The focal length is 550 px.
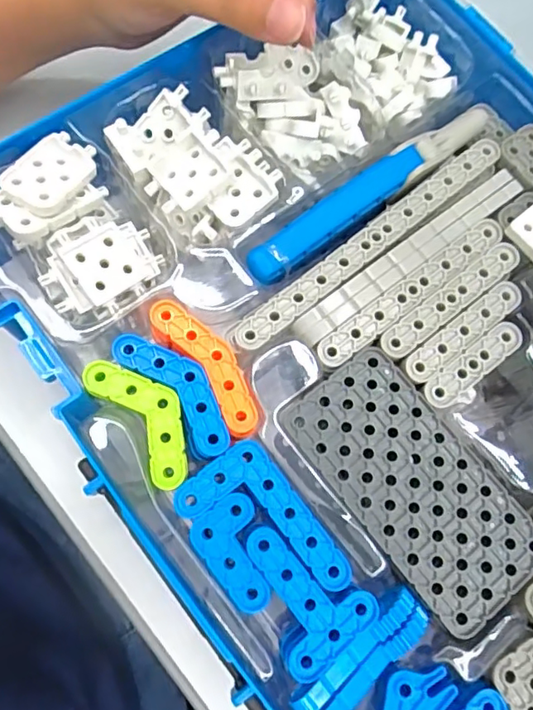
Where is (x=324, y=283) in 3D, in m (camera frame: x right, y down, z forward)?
(0.024, -0.029, 0.224)

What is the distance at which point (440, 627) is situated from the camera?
7.59 inches

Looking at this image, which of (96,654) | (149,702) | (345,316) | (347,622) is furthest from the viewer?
(149,702)

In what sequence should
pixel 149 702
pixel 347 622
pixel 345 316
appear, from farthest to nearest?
pixel 149 702 → pixel 345 316 → pixel 347 622

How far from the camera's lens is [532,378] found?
21.9 cm

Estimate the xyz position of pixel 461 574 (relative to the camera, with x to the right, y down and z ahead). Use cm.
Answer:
(7.0, 7.9, 19.8)

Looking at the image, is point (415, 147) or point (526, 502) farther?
point (415, 147)

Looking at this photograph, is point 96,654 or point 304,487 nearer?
point 304,487

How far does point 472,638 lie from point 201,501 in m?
0.106

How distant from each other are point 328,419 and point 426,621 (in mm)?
78

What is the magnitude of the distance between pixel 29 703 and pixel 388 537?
0.568 ft

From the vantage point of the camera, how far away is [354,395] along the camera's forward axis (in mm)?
213

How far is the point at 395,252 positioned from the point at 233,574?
140 millimetres

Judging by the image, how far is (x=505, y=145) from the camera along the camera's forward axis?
24.4cm

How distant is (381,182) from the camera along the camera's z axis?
0.754 ft

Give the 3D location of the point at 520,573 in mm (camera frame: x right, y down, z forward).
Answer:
(91, 78, 198)

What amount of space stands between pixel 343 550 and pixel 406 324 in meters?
0.091

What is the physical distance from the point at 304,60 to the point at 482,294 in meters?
0.133

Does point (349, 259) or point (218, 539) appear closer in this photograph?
point (218, 539)

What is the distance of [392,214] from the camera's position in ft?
0.766

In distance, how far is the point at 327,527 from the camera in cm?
20.1

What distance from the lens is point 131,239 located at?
0.224 m

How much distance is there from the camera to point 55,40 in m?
0.248
